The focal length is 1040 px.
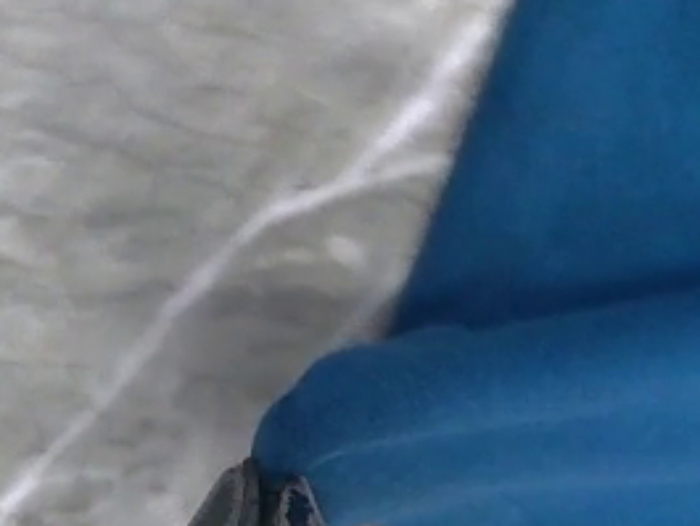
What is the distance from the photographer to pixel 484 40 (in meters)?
0.191

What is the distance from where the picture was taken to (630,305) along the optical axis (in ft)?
0.725

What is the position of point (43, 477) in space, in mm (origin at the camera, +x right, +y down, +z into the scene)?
(-58, 40, 189)

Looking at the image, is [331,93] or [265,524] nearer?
[265,524]

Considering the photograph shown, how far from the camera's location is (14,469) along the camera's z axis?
0.612 feet

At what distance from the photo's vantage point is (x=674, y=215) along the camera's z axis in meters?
0.222

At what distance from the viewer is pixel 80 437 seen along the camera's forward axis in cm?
18.9

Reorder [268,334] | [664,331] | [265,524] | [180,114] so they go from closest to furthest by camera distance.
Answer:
[265,524] < [180,114] < [268,334] < [664,331]

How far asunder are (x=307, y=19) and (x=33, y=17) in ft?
0.148

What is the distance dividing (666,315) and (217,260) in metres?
0.098

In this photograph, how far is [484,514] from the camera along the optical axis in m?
0.228

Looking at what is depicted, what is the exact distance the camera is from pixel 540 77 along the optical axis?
0.650ft

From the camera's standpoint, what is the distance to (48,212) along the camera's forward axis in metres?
0.173

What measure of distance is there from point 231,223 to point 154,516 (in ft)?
0.203

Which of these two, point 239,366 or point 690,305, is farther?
point 690,305

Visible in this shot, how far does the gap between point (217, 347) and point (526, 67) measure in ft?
0.253

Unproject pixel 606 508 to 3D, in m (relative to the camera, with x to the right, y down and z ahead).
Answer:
(0.060, 0.058, 0.241)

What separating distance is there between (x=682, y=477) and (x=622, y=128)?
8.5 cm

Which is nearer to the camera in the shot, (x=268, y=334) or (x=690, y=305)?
(x=268, y=334)

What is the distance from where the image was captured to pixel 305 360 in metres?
0.201

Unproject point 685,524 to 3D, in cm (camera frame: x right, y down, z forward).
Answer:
(8.2, 6.4, 25.2)

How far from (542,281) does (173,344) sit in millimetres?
77

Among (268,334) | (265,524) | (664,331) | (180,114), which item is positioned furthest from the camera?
(664,331)
